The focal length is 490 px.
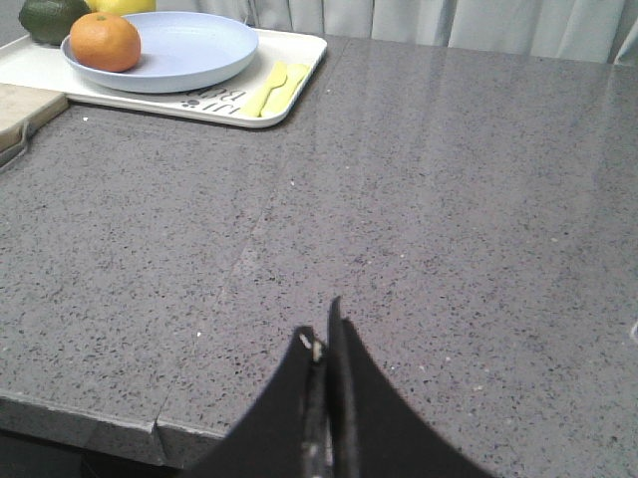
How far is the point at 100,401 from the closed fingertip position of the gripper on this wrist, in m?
0.193

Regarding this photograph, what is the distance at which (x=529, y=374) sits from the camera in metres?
0.282

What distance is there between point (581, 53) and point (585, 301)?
49.4 centimetres

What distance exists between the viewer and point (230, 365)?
0.278m

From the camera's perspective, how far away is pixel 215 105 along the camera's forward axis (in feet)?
1.729

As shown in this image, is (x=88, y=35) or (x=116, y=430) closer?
(x=116, y=430)

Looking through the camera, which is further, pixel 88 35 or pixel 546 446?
pixel 88 35

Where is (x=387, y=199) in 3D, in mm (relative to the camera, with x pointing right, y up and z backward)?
(60, 23, -411)

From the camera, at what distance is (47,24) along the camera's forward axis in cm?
61.6

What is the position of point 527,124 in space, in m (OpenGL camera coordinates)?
(0.227, 0.110, -0.529)

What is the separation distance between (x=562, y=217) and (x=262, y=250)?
0.801 ft

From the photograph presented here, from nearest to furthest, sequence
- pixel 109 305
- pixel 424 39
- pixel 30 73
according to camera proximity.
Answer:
1. pixel 109 305
2. pixel 30 73
3. pixel 424 39

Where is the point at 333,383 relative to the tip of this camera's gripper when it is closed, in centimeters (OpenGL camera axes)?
(0.0, 0.3, 2.5)

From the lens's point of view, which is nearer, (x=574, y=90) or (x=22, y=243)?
(x=22, y=243)

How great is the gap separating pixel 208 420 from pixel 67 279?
0.146 metres

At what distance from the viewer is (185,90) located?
53.0 centimetres

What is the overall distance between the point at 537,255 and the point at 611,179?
15.0 centimetres

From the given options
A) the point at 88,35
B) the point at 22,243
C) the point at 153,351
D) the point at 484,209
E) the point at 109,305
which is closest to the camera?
the point at 153,351

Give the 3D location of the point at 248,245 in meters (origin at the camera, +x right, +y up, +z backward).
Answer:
(-0.049, -0.013, -0.359)

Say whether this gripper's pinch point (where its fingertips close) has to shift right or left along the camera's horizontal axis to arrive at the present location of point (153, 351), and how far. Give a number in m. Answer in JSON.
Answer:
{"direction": "left", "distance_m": 0.097}

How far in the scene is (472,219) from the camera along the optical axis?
394 millimetres

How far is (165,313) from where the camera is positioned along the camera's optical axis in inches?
12.05

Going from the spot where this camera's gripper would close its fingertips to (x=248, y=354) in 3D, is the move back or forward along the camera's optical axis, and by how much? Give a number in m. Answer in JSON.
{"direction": "forward", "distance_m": 0.168}

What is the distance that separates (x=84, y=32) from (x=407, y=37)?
0.431 m

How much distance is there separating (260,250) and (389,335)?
0.368 feet

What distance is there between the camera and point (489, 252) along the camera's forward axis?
0.364 m

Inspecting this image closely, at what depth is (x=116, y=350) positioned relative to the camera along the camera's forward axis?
284 millimetres
